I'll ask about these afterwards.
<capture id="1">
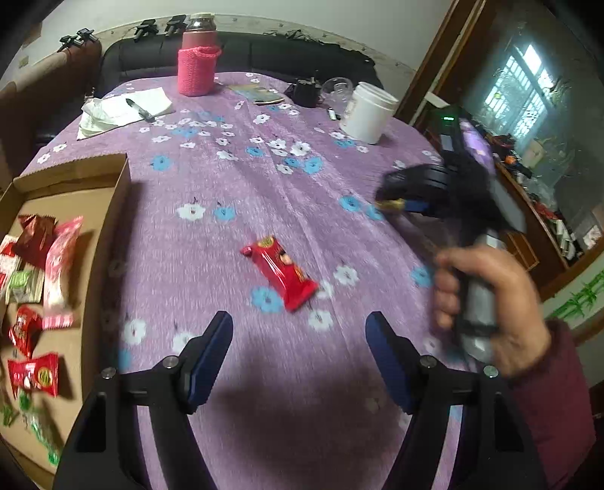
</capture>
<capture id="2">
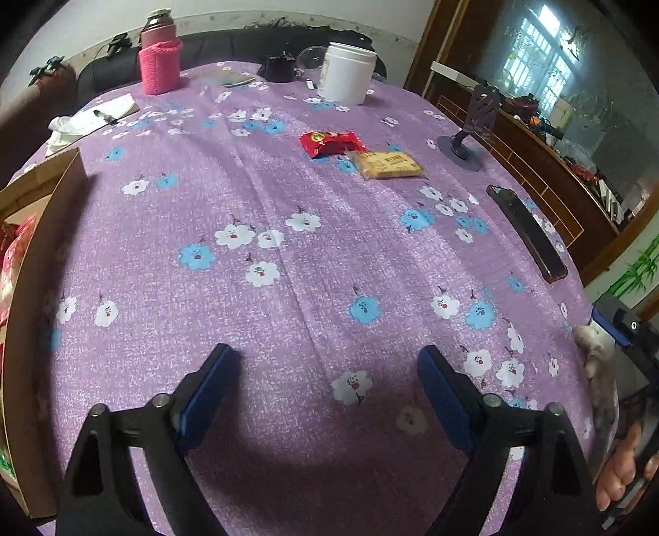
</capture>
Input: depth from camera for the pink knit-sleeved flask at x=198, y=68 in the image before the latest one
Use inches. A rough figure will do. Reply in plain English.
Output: Depth: 12in.
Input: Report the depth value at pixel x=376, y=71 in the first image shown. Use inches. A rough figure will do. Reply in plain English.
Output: About 46in from the camera.
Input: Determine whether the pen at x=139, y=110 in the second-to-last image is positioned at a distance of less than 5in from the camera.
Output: no
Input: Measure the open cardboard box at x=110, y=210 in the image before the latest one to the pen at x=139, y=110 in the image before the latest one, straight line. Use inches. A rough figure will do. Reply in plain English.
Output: They're about 11in apart.
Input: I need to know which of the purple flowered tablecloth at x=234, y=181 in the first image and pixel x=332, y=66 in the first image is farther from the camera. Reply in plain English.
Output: That's pixel x=332, y=66 in the first image.
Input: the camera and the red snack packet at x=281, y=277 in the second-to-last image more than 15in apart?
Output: no
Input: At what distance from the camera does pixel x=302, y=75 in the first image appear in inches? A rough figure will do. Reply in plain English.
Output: Pixel x=302, y=75 in the first image sits about 42in away.
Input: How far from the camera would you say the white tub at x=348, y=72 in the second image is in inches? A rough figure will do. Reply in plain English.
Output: That's 12in.
